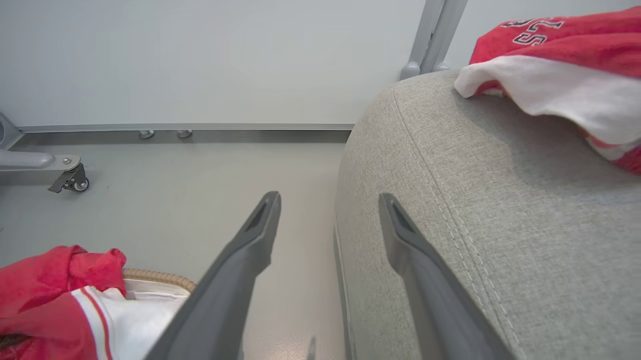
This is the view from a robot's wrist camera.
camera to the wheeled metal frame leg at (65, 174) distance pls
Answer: The scene depth at the wheeled metal frame leg at (65, 174) is 0.510 metres.
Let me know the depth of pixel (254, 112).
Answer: Looking through the camera, pixel (254, 112) is about 0.589 metres away.
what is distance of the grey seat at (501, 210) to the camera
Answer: The range from the camera to the grey seat at (501, 210) is 0.147 metres.
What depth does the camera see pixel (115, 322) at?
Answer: In camera coordinates, pixel (115, 322) has a depth of 0.234 metres.
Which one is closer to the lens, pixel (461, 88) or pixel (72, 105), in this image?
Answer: For pixel (461, 88) versus pixel (72, 105), closer to the camera is pixel (461, 88).
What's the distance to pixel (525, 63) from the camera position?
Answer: In this image, the depth of pixel (525, 63) is roughly 0.143 metres.
